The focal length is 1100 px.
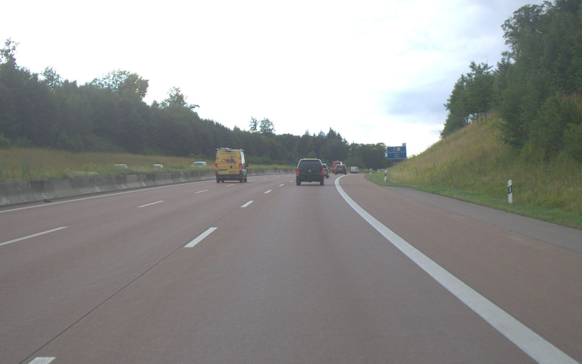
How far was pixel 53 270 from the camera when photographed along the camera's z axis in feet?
50.4

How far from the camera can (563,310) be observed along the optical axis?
1139 centimetres

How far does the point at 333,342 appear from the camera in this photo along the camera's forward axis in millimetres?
9321

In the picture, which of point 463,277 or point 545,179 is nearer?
point 463,277

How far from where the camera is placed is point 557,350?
8.95 meters

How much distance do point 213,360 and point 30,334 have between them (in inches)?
83.9

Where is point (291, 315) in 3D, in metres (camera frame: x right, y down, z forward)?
(0.01, 1.32, 10.97)

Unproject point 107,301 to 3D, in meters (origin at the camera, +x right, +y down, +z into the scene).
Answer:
(-1.99, 1.29, 11.88)

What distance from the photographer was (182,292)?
12881 millimetres

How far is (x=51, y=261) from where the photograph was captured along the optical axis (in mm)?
16590

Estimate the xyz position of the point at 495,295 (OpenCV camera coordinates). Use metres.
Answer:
(2.34, 1.29, 12.56)

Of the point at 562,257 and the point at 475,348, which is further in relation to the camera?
the point at 562,257

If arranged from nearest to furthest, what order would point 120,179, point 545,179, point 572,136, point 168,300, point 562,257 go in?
point 168,300, point 562,257, point 545,179, point 572,136, point 120,179

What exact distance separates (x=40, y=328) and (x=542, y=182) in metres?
39.5

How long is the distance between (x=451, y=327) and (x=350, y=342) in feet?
4.14

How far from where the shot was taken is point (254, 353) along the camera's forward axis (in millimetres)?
8770

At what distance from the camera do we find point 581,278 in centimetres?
1445

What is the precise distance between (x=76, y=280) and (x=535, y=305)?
5.86 m

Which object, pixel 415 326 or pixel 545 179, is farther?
pixel 545 179

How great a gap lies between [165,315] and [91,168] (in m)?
45.6

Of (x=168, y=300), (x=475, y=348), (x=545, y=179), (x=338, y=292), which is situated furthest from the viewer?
(x=545, y=179)

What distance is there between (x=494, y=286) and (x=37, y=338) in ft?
20.5

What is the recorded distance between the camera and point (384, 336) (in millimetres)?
9612
